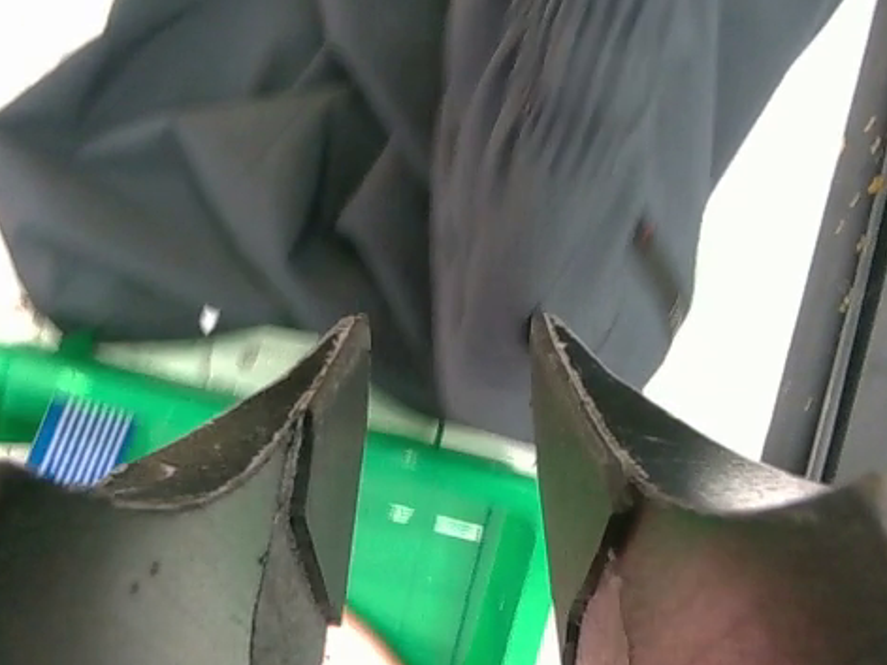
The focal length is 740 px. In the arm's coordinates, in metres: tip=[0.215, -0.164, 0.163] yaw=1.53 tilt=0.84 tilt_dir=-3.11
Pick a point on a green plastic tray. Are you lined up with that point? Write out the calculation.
Green plastic tray: pixel (449, 566)
Where the gripper would land if lowered straight down: (457, 317)
Gap right in the picture: about -0.016 m
Gap up in the picture: about -0.126 m
Picture right, in the arm's axes = (cos(yaw), sin(yaw)) = (cos(1.53), sin(1.53)) = (0.041, 0.999)
Picture up, in the arm's axes = (-sin(yaw), cos(yaw)) = (-0.999, 0.041)
Move = gap right * picture right + gap up * picture up = -0.016 * (0.041, 0.999) + (-0.126) * (-0.999, 0.041) = (0.125, -0.021) m
Target = tip + move = (0.215, -0.164) + (0.125, -0.021) = (0.340, -0.185) m
Distance to move = sqrt(0.125^2 + (-0.021)^2) = 0.127 m
Lined up (within 0.02 m)? 0.127 >= 0.02, so no
